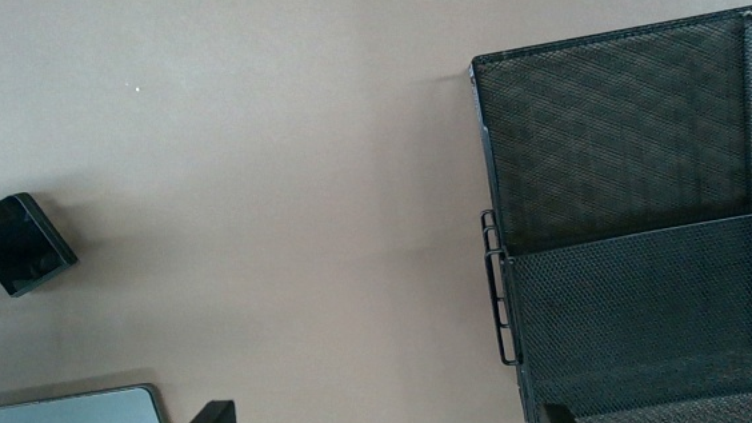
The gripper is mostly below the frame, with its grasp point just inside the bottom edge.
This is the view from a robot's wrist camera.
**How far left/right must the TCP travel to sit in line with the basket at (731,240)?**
Right: 302 mm

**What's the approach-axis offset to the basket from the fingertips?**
323 mm

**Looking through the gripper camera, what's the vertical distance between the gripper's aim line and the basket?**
Up: 11 mm

